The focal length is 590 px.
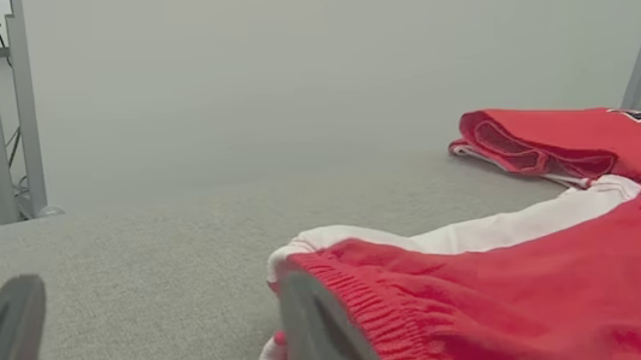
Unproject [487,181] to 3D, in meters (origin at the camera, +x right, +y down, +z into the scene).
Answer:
(0.128, 0.003, 0.512)

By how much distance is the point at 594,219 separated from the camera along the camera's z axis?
0.407m

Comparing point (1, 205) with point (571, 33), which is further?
point (571, 33)

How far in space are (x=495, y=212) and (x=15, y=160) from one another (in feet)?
1.711

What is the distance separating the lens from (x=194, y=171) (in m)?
0.780

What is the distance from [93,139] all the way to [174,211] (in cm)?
32.8

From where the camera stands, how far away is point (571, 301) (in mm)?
300

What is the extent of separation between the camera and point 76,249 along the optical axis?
1.157ft

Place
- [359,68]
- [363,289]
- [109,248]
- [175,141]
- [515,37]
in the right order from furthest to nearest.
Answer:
1. [515,37]
2. [359,68]
3. [175,141]
4. [109,248]
5. [363,289]

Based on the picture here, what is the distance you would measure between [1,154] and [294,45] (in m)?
0.388

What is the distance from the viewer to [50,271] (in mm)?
323

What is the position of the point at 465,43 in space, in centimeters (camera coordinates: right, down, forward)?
(19.7, -18.8, 92.9)

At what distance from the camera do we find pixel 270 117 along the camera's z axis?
31.88 inches

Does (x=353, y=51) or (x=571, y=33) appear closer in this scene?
(x=353, y=51)

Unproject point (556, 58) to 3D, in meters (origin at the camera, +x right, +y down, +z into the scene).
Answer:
(0.350, -0.181, 1.032)

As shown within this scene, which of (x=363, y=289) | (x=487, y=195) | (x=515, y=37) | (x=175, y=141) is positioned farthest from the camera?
(x=515, y=37)

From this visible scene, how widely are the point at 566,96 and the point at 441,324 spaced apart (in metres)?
0.937

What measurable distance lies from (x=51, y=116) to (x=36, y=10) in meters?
0.119

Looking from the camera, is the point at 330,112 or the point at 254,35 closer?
the point at 254,35

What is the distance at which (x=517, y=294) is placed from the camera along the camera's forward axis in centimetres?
28.8

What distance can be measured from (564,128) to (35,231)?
0.434m

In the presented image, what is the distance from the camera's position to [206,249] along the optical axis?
0.364m

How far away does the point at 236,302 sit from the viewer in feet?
1.010
